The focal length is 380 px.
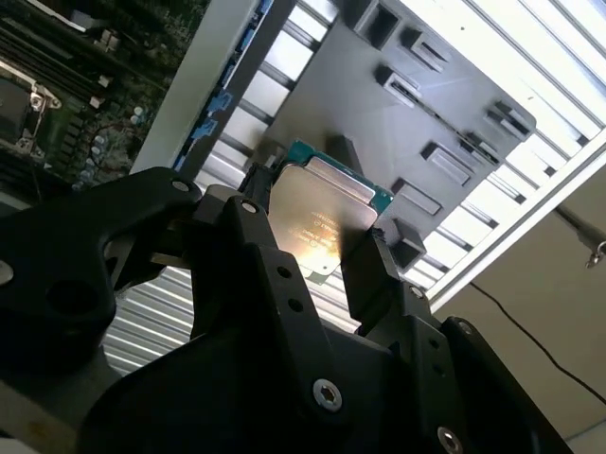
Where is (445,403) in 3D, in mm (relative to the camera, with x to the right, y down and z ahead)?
(29, 36, 75)

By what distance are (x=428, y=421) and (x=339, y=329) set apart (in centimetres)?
2.7

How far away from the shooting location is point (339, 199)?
0.456 feet

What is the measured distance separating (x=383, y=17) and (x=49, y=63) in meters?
0.276

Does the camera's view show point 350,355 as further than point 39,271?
Yes

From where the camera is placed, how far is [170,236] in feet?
0.333

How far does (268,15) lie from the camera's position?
0.299 metres

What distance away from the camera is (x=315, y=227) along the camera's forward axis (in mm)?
145

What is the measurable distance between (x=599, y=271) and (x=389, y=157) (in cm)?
158.3

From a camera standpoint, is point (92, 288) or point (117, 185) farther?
point (117, 185)

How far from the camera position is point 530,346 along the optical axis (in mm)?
1760

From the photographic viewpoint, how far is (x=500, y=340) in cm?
173.8

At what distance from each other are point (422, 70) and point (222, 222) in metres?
0.299

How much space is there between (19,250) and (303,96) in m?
0.314

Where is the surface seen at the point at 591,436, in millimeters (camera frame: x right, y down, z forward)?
(1788, 1302, 2300)

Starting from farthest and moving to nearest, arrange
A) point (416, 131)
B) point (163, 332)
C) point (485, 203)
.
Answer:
point (163, 332) → point (485, 203) → point (416, 131)

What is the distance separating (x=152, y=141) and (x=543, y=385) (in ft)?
7.831

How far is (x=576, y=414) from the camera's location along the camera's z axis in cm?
214.1

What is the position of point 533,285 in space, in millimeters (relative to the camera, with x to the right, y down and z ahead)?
(946, 241, 1518)

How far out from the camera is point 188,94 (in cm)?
18.3

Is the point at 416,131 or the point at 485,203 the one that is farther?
the point at 485,203

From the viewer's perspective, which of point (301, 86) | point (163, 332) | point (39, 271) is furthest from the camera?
point (163, 332)

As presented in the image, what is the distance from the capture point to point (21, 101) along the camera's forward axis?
1.072 feet
